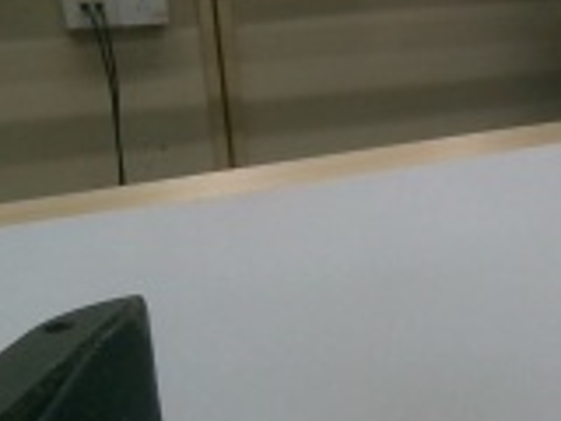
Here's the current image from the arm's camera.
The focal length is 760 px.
- depth of point (8, 26)
In centimeters, please. Round it.
- 141 cm
- I need to know which is nearer the camera, point (177, 285) or point (334, 394).
- Point (334, 394)
- As seen in the photo, which lies farther from the camera: point (429, 240) or point (503, 82)?
- Point (503, 82)
- Point (219, 78) — depth, in centimeters? Round it.
- 157 cm
- From the camera, how far is point (397, 296), in centimeters? Round it.
- 33 cm
- What is the distance between point (429, 240) and point (177, 285), measured point to point, in centimeters? Round it.
- 12 cm
- How much is the distance from point (397, 296) to point (503, 82), in centimeters? Round it.
- 157 cm
- Checking: how far is point (334, 394) from point (219, 78), in centimeters? Round it.
- 134 cm
